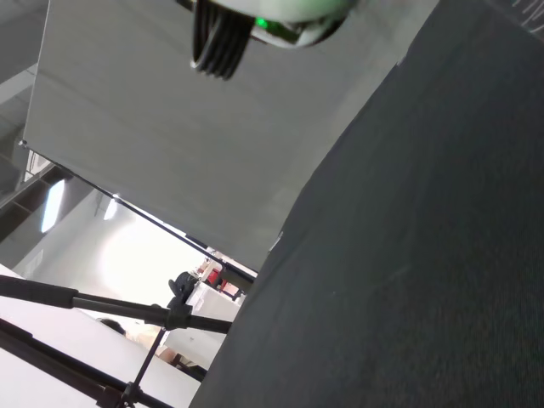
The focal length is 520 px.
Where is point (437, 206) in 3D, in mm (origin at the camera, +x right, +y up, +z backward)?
(79, -1, -253)

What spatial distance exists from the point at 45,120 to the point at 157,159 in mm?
473

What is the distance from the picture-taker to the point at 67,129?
2103 mm

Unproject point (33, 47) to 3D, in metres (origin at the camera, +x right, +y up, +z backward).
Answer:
(-2.692, 1.772, -5.871)

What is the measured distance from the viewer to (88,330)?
225.6cm

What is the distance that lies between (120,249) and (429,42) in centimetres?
733.1

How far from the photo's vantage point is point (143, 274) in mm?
7329

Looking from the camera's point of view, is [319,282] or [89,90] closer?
[319,282]

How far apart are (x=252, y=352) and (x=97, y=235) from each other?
7.497 m

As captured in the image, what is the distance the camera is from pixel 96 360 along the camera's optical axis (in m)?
2.080

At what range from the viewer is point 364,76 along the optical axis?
1732 mm

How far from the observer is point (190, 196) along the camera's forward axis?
7.223 feet

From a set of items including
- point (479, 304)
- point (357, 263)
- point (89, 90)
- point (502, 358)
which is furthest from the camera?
point (89, 90)

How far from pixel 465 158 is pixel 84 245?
7.683 metres

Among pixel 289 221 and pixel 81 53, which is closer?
pixel 289 221

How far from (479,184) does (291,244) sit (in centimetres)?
45.5

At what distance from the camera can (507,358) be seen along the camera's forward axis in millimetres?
138

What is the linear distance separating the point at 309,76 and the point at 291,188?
0.493 metres

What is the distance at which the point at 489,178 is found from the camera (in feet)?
0.708

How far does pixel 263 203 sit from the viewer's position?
7.084 ft

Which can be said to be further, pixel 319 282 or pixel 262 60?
pixel 262 60

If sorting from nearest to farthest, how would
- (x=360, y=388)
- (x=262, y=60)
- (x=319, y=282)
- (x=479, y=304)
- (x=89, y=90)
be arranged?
(x=479, y=304)
(x=360, y=388)
(x=319, y=282)
(x=262, y=60)
(x=89, y=90)

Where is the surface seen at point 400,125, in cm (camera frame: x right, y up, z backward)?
(11.1, 7.0, -45.8)
